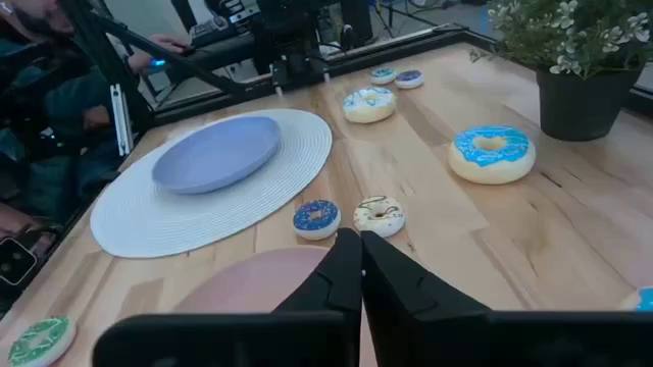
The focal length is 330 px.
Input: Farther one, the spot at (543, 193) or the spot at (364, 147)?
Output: The spot at (364, 147).
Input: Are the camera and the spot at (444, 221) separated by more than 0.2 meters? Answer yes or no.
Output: Yes.
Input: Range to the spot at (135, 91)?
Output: 0.69 meters.
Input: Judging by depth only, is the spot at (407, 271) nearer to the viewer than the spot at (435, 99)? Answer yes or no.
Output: Yes.
